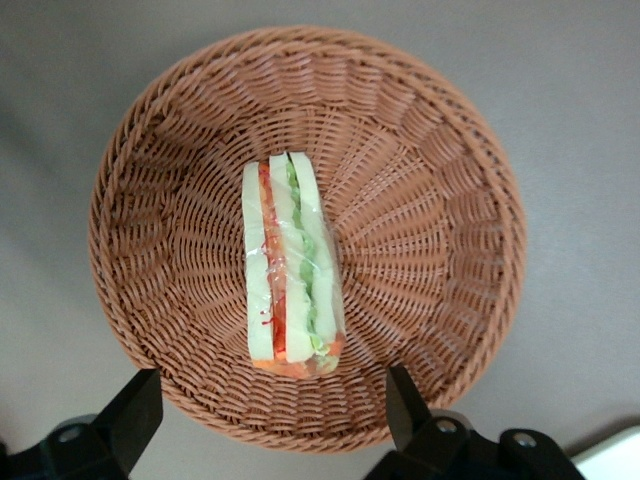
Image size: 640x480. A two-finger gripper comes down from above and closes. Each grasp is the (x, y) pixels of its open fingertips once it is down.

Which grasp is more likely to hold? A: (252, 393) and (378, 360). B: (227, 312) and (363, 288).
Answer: B

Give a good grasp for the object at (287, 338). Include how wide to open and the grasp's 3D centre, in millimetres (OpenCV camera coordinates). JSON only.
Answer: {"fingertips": [[225, 297], [366, 298]], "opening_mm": 76, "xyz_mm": [-15, 28, 208]}

